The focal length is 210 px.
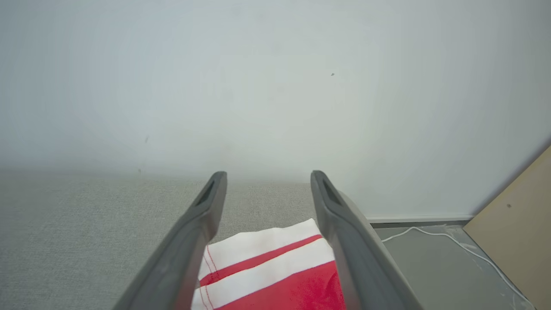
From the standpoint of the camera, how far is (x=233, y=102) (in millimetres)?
424

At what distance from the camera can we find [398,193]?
73.6cm

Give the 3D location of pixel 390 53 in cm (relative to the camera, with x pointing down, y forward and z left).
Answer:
(-19.9, 41.4, -23.0)

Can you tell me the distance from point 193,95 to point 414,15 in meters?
0.434

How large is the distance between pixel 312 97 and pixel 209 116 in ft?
0.717

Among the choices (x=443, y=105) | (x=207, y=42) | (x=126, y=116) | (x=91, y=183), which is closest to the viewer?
(x=91, y=183)

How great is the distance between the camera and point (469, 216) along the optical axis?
90.6 cm

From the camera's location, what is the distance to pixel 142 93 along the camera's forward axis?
0.382 m

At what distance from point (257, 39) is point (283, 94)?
113 mm

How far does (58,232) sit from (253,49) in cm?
37.3

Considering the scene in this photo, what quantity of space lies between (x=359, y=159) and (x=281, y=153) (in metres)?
0.228

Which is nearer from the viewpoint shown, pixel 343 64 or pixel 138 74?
pixel 138 74

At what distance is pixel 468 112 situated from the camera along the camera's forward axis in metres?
0.544

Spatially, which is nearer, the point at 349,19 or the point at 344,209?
the point at 344,209

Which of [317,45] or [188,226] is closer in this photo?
[188,226]

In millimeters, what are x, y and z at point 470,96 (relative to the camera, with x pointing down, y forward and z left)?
(-143, 513, -489)

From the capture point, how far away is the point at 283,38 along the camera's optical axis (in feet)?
1.201

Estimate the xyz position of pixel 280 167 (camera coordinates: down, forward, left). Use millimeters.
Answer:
(37, 560, -14)

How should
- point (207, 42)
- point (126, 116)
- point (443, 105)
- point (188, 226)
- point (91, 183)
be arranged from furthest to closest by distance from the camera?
point (443, 105) → point (126, 116) → point (207, 42) → point (91, 183) → point (188, 226)

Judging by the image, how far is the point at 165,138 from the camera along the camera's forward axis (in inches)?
17.71

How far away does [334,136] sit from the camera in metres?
0.521

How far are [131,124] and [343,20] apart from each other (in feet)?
1.450

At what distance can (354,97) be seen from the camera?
0.464 m
